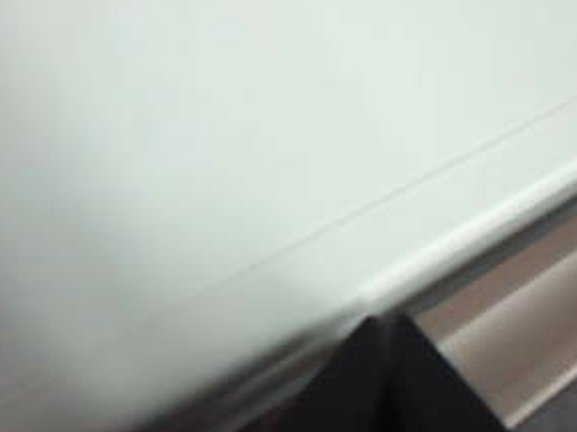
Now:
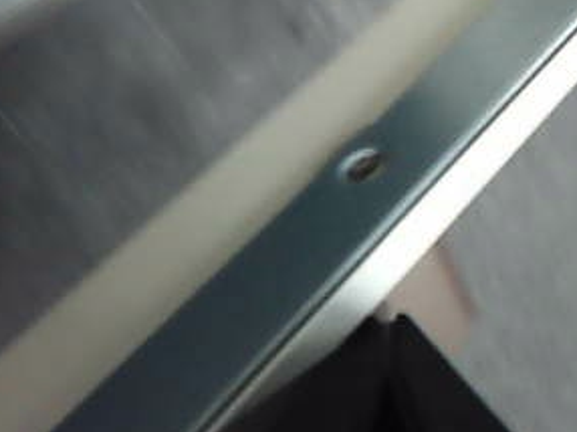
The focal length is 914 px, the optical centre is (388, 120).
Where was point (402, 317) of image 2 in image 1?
on the gripper
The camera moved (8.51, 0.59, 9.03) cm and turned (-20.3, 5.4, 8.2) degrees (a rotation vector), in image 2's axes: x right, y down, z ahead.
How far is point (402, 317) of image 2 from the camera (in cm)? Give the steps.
In image 1: it moves with the camera, so can't triangulate
Depth ≈ 11.6 cm
